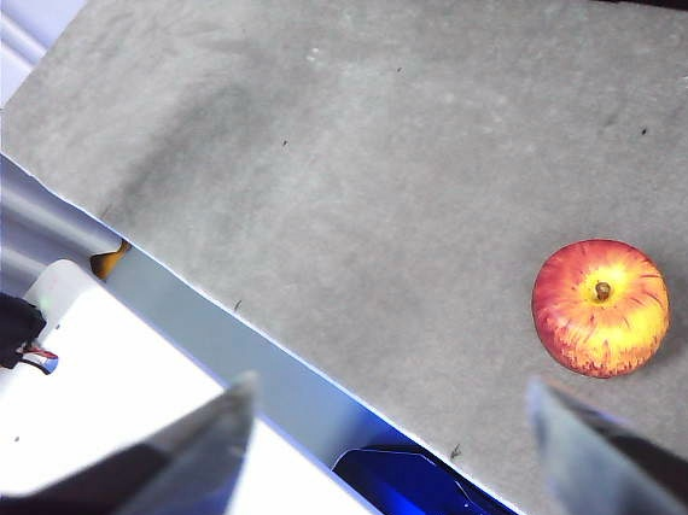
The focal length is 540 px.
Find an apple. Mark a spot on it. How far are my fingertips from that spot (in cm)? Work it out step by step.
Where the fingertips would meet: pixel (395, 392), depth ≈ 13.4 cm
Apple: pixel (599, 300), depth ≈ 27.9 cm
Ahead = object depth - fingertip depth = 27.9 - 13.4 = 14.5 cm
Right of the fingertips ≈ 10.4 cm
Down from the fingertips ≈ -1.9 cm
Distance = sqrt(ahead^2 + right^2 + down^2) = sqrt(14.5^2 + 10.4^2 + (-1.9)^2) = 17.9 cm
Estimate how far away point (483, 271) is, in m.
0.376
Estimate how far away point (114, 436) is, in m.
0.438
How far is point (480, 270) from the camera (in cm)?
37.7
